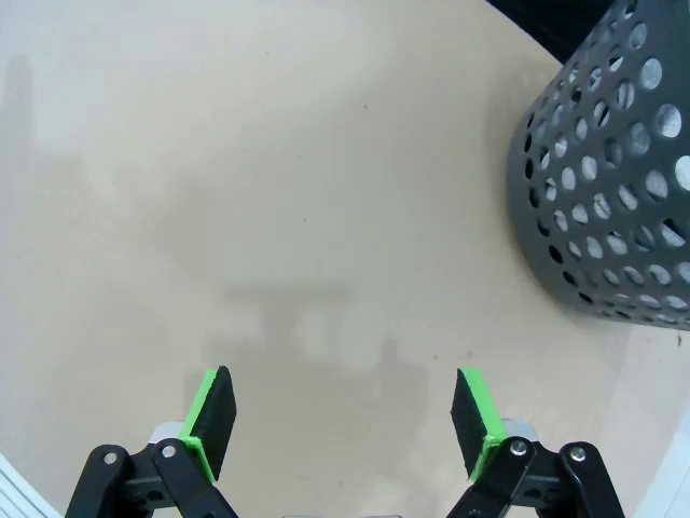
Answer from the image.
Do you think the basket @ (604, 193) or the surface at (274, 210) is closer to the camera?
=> The basket @ (604, 193)
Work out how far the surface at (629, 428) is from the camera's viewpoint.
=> 11.1 inches
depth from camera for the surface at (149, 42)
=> 9.6 inches
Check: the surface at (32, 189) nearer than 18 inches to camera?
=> Yes
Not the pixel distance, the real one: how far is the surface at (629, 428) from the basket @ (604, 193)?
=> 10.4 inches
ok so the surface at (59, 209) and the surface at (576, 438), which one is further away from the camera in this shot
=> The surface at (576, 438)
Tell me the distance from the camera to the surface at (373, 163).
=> 10.3 inches
